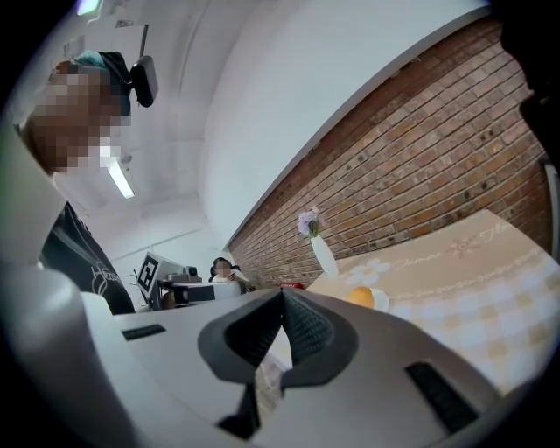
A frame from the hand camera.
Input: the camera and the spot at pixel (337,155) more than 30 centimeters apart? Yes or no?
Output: yes
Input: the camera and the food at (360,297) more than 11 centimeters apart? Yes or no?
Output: yes
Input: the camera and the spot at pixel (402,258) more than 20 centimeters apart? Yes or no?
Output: yes
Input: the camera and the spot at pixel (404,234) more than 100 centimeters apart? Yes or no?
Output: no
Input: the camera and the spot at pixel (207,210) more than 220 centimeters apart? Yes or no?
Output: yes
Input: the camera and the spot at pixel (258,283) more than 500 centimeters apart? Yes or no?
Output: no
